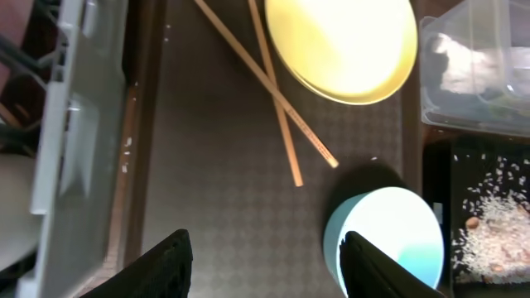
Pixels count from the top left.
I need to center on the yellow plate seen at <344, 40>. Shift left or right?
Right
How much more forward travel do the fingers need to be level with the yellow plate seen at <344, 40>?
Approx. 25.5cm
